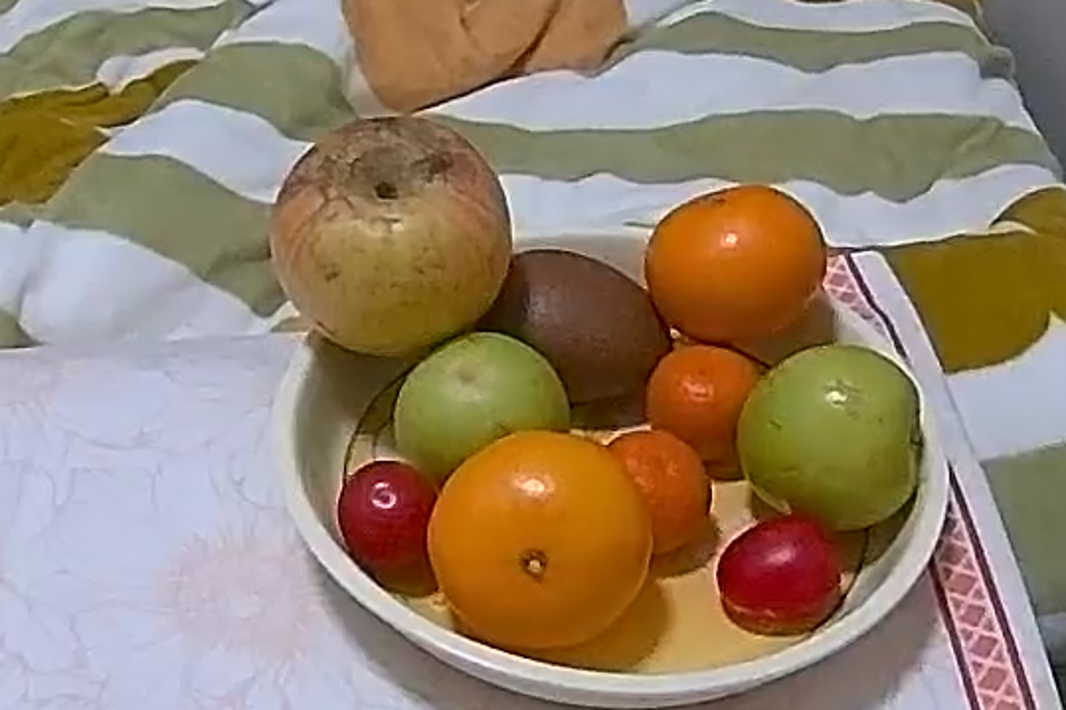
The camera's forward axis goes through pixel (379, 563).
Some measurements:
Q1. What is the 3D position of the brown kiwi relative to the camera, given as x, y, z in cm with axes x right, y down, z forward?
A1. (5.2, -3.0, 45.9)

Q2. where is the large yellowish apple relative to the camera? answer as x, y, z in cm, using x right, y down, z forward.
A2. (-0.9, -5.5, 42.1)

